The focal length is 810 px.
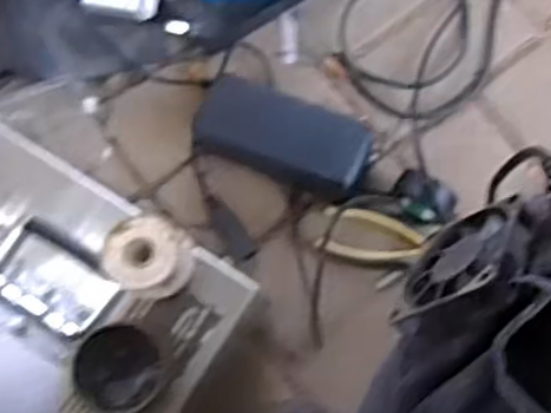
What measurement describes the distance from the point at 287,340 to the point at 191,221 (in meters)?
0.142

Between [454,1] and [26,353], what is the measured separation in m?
0.488

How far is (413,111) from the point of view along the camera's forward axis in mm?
763

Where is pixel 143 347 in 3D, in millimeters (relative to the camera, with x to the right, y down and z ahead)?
(-91, 101, 649)

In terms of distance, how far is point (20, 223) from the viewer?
0.699m

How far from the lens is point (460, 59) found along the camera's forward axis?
779 mm

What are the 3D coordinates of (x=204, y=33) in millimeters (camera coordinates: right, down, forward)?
(-66, -171, 822)

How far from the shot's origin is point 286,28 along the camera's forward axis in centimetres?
81.4

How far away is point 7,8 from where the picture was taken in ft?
2.672

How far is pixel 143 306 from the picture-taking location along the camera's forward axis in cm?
67.7

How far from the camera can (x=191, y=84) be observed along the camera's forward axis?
2.701 ft

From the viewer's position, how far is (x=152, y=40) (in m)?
0.825

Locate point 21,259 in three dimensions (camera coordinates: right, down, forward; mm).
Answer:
(-186, 36, 690)

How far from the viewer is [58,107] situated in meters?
0.807
